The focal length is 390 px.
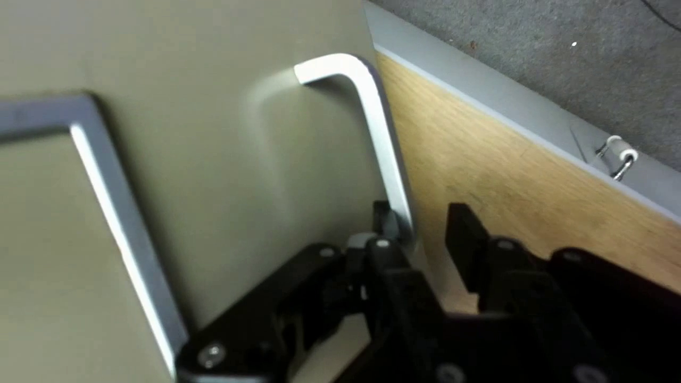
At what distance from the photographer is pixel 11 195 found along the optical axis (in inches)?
4.02

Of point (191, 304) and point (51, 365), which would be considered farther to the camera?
point (191, 304)

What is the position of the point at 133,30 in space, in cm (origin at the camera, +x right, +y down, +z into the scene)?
(-7.3, -5.6, 13.6)

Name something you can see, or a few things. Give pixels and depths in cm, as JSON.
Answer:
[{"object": "wooden tabletop", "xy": [522, 202], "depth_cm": 35.7}]

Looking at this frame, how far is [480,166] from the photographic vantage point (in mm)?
363

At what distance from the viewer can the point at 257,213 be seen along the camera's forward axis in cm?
15.7

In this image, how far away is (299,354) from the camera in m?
0.106

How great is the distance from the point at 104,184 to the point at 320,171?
0.095 metres

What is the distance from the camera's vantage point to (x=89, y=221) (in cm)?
11.4

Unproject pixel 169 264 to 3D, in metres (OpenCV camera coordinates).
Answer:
(-0.057, 0.024, 0.128)

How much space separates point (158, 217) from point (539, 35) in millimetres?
1244

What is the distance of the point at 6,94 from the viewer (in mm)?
106

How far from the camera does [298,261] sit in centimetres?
11.5

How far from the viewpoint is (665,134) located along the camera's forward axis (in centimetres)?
105.9

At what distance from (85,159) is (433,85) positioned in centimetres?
30.5

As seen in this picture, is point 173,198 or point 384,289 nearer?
point 384,289

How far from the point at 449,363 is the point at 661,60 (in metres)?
1.294

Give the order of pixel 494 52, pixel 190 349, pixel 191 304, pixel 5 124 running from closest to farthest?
pixel 190 349
pixel 5 124
pixel 191 304
pixel 494 52
